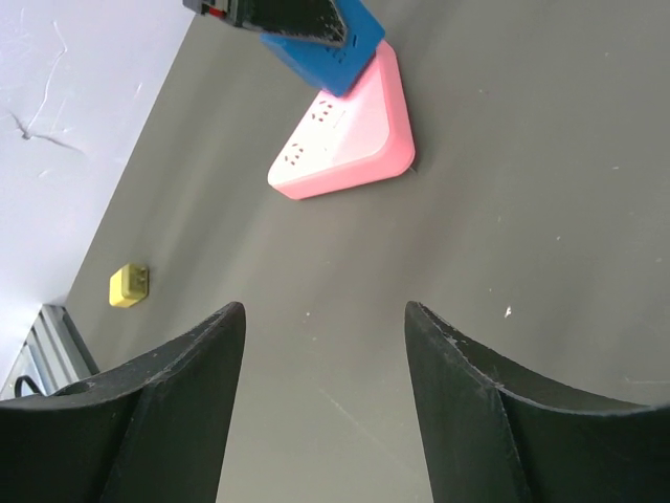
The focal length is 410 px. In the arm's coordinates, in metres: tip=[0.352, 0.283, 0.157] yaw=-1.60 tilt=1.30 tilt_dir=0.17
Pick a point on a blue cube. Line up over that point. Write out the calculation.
Blue cube: pixel (329, 68)
Where the gripper would land: (459, 352)
Error right in the image: about -0.047 m
Error up in the image: about 0.195 m
Image right, in the arm's axes = (cos(yaw), sin(yaw)) = (cos(-1.60), sin(-1.60)) = (-0.029, -1.000)
Image up, in the arm's axes = (-sin(yaw), cos(yaw)) = (1.000, -0.029)
Move = error right * image right + error up * image up = -0.047 * (-0.029, -1.000) + 0.195 * (1.000, -0.029) = (0.196, 0.041) m
Goal = tip + move = (0.352, 0.283) + (0.196, 0.041) = (0.548, 0.324) m
Length of the move = sqrt(0.196^2 + 0.041^2) = 0.200 m
Lined up to begin with (within 0.02 m)? 0.200 >= 0.02, so no
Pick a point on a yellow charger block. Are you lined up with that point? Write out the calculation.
Yellow charger block: pixel (129, 285)
Where the gripper would land: (459, 352)
Error right in the image: about -0.374 m
Error up in the image: about 0.102 m
Image right, in the arm's axes = (cos(yaw), sin(yaw)) = (cos(-1.60), sin(-1.60)) = (-0.029, -1.000)
Image up, in the arm's axes = (-sin(yaw), cos(yaw)) = (1.000, -0.029)
Move = error right * image right + error up * image up = -0.374 * (-0.029, -1.000) + 0.102 * (1.000, -0.029) = (0.113, 0.371) m
Goal = tip + move = (0.352, 0.283) + (0.113, 0.371) = (0.465, 0.654) m
Length of the move = sqrt(0.113^2 + 0.371^2) = 0.388 m
Lined up (within 0.02 m)? 0.388 >= 0.02, so no
